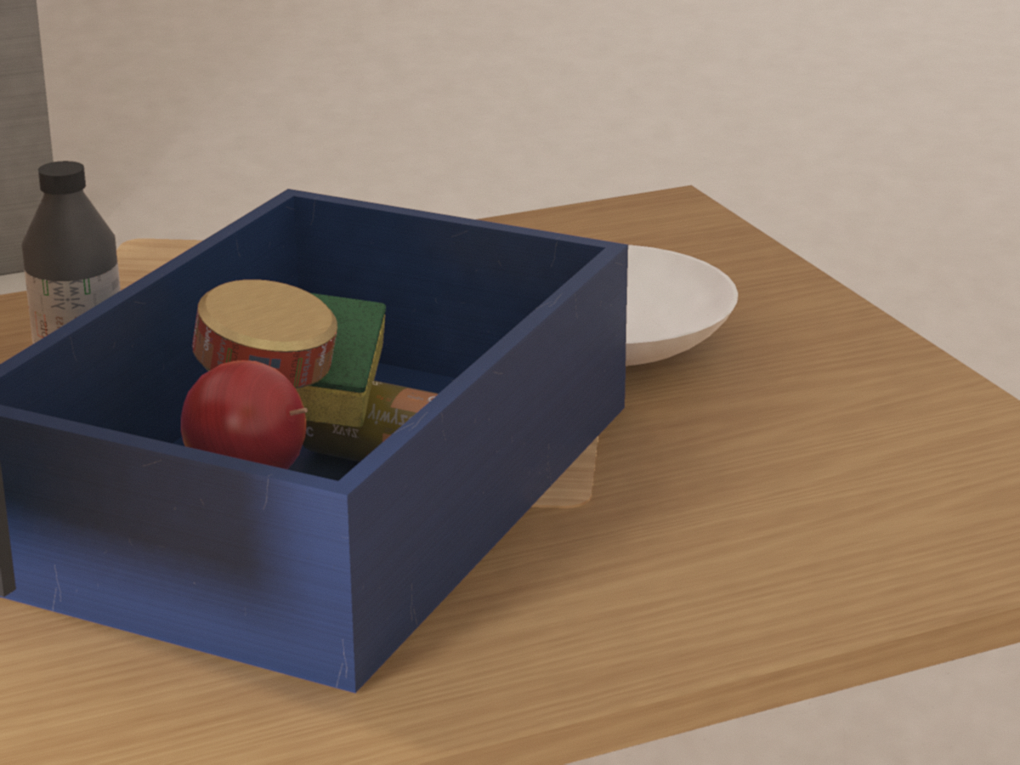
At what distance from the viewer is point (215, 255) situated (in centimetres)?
135.2

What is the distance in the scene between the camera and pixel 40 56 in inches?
136.46

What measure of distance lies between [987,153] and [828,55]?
74.0 centimetres

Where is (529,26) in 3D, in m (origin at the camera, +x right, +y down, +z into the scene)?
(0.049, -0.879, 5.041)

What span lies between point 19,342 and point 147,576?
440 millimetres

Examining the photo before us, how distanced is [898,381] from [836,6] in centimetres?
392.5

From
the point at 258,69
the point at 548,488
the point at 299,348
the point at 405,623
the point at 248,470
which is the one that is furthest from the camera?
the point at 258,69

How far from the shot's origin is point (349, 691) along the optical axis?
1.088 metres

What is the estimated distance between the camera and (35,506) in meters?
1.135

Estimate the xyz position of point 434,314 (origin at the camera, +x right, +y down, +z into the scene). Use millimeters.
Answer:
(-52, -47, 1421)

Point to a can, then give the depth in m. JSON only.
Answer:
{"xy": [266, 329], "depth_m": 1.216}

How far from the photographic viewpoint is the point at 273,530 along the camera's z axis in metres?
1.066

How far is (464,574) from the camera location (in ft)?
3.915

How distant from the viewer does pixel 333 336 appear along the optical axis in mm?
1235

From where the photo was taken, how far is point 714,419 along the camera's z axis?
4.544 feet

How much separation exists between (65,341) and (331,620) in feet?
0.877

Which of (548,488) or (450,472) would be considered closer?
(450,472)

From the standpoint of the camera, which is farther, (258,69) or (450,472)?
(258,69)
